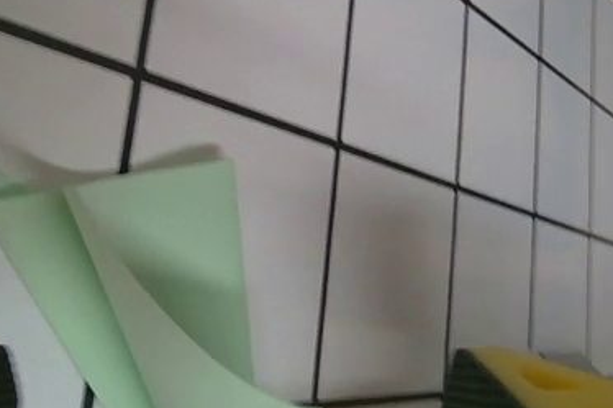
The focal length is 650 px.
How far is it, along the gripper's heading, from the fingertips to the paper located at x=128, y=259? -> 8.4cm
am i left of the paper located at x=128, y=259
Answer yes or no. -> No
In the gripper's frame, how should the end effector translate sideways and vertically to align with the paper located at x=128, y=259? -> 2.9cm to the left; 4.2cm down
